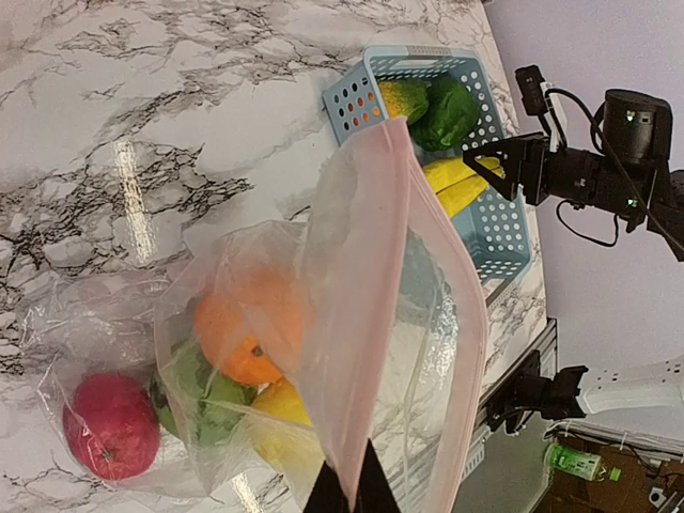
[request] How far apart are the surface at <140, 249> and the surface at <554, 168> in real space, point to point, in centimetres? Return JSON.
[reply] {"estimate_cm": 38.7}
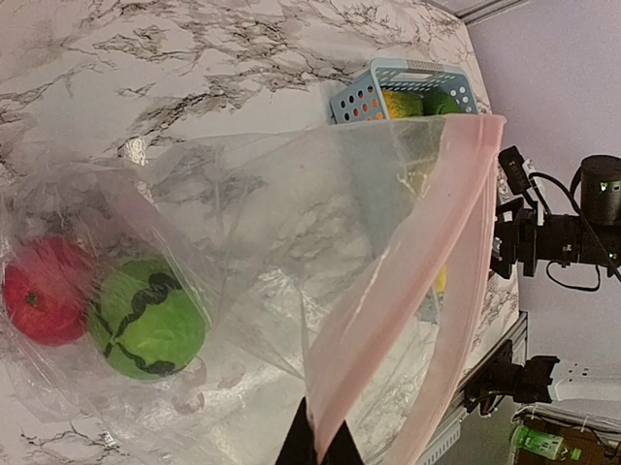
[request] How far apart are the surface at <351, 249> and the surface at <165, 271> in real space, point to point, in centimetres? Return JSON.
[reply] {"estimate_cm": 19.6}
